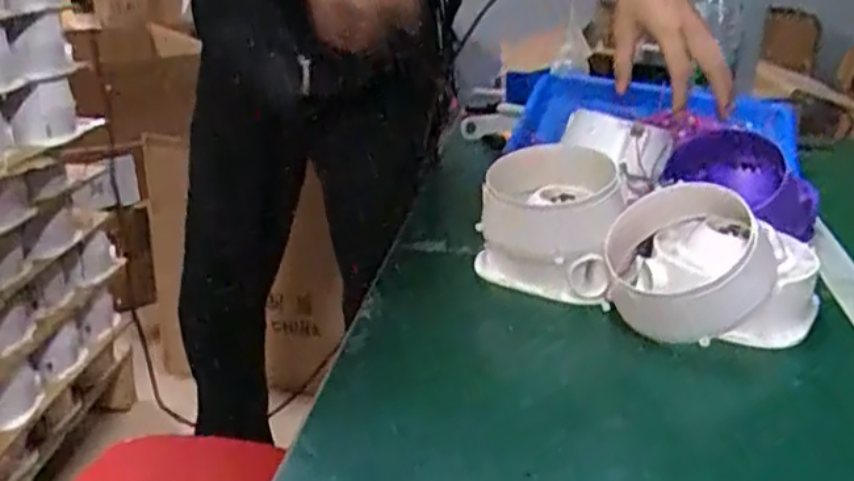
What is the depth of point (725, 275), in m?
0.604
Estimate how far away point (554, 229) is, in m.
0.704
